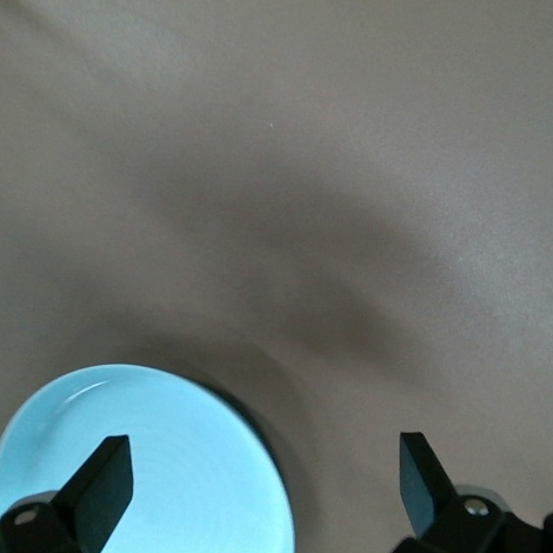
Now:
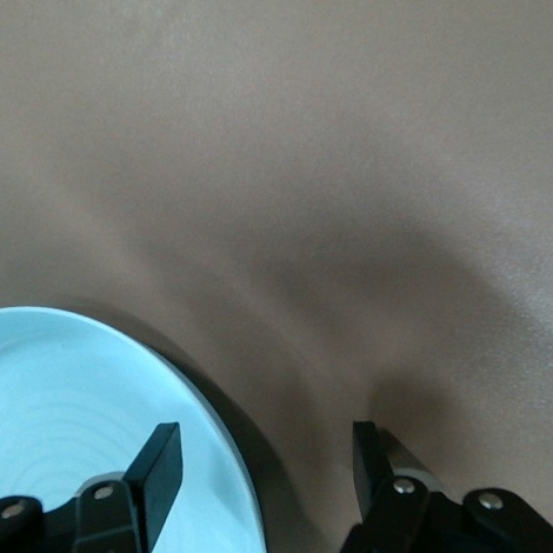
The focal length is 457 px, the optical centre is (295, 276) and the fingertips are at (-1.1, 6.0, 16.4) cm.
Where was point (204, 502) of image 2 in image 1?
[233, 484]
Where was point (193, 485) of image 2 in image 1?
[222, 471]
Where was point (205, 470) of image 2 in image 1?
[233, 457]
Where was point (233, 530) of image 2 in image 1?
[260, 504]
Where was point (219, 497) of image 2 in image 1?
[246, 478]
